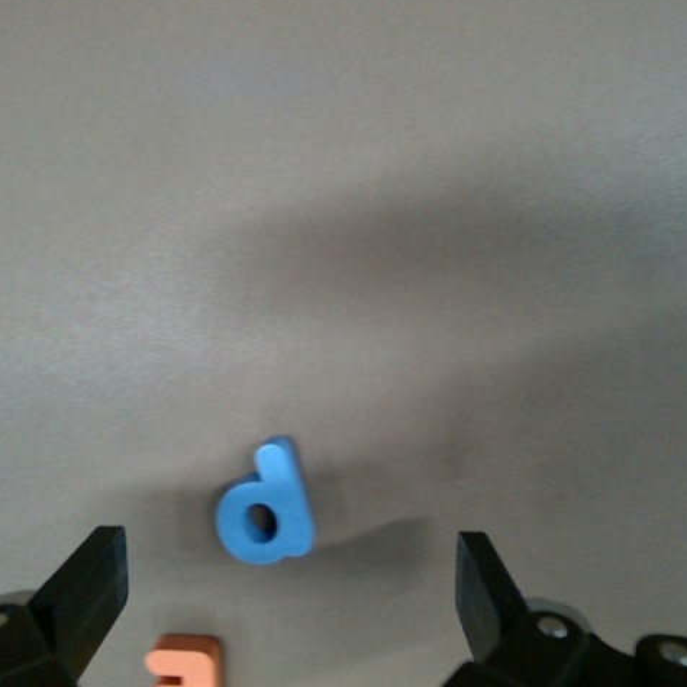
Operator: TCP to the blue letter at [276, 487], side/vertical/depth components? A rough figure will do.
Robot: The fingertips need to go 0 cm to the left, 2 cm up and 1 cm back.
